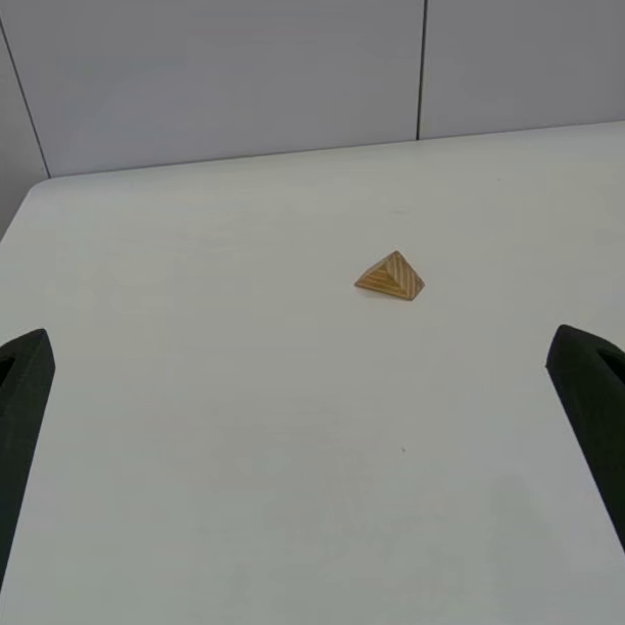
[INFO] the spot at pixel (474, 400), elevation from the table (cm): 0.0
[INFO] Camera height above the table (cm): 29.0
